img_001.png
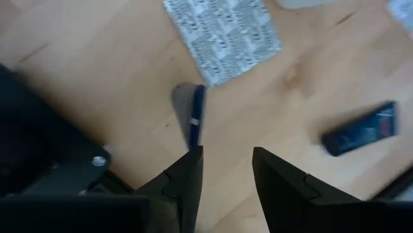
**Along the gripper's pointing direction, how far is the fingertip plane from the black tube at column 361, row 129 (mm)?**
119

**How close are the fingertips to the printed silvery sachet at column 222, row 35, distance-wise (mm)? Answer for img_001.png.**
130

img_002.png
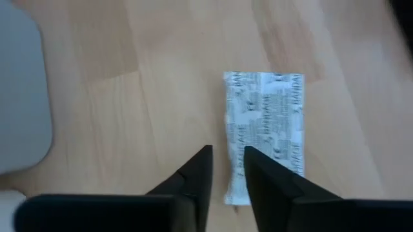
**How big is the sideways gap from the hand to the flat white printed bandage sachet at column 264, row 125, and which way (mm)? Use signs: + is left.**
-28

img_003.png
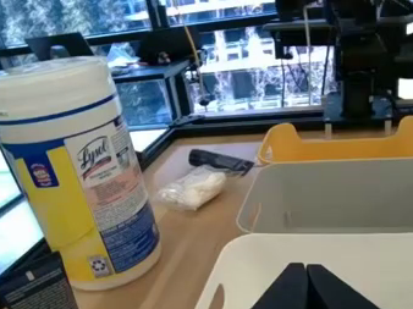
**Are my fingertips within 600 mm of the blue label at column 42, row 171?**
Yep

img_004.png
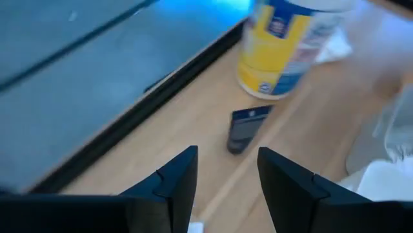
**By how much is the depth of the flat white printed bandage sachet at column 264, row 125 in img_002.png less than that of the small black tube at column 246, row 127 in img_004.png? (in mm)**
91

